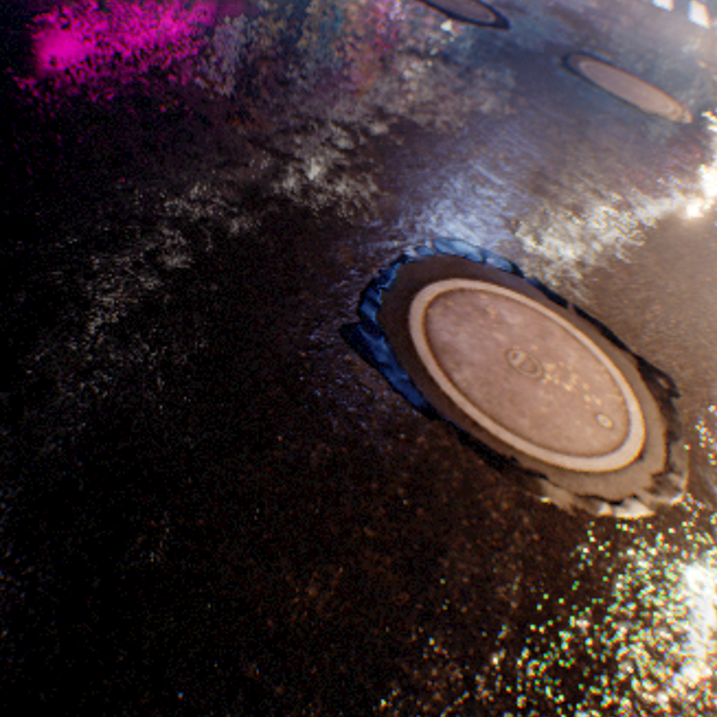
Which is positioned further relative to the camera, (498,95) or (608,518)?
(498,95)

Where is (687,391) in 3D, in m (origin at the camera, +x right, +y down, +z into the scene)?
(1.45, 0.11, 3.50)

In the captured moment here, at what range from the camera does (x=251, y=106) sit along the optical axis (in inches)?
151

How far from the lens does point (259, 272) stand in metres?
2.79

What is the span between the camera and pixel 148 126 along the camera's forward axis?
323 centimetres

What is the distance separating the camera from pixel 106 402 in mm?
2037

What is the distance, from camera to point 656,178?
5.68 meters

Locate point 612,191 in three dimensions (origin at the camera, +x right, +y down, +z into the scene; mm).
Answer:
(1715, -1193, 5086)

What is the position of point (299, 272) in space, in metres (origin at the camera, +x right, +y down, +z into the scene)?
(-0.26, -0.37, 2.90)

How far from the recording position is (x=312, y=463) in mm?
2233

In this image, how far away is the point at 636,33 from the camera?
1044cm

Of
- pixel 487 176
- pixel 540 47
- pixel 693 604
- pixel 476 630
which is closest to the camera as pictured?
pixel 476 630

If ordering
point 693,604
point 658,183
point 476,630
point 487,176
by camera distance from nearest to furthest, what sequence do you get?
point 476,630 < point 693,604 < point 487,176 < point 658,183

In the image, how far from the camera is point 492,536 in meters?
2.36

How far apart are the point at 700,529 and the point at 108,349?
7.17 ft

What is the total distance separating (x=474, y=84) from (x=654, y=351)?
3.07 meters

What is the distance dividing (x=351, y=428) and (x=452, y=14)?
20.7 ft

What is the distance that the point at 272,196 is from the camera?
10.6ft

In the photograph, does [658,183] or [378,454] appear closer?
[378,454]

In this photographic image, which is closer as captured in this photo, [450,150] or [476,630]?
[476,630]

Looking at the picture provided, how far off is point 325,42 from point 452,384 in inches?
136

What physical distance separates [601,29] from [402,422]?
9132mm

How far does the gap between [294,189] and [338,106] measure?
1243 millimetres
